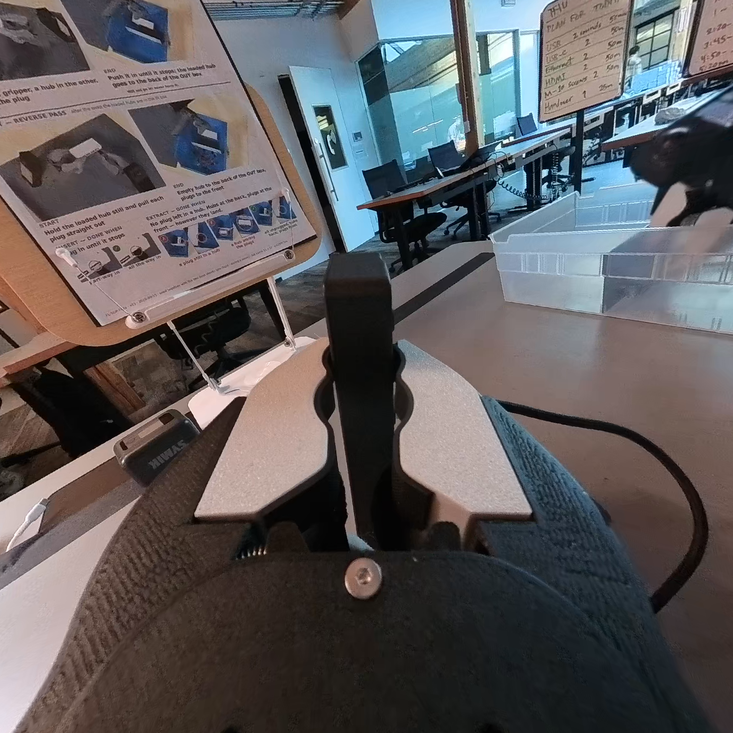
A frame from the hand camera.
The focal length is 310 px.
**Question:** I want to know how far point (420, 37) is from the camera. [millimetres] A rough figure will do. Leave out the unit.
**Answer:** 4499

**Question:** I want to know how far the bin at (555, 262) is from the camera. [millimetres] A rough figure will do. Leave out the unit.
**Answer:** 370

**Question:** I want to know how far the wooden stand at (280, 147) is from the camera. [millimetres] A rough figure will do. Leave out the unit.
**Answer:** 418

